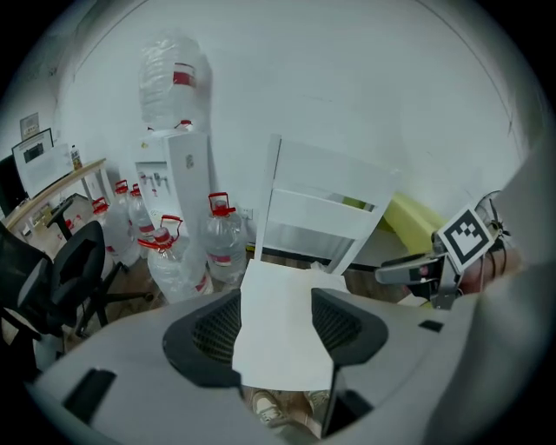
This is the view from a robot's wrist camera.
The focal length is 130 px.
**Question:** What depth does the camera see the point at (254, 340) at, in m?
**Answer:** It's about 0.288 m away.

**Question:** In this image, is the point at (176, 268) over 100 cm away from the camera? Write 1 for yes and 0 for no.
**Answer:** 0

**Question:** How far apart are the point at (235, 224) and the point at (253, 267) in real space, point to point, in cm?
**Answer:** approx 29.8 cm

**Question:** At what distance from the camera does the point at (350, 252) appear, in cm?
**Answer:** The point at (350, 252) sits about 45.7 cm away.

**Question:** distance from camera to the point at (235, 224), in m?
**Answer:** Roughly 0.695 m.

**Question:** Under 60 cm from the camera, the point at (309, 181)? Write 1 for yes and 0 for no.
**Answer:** 1

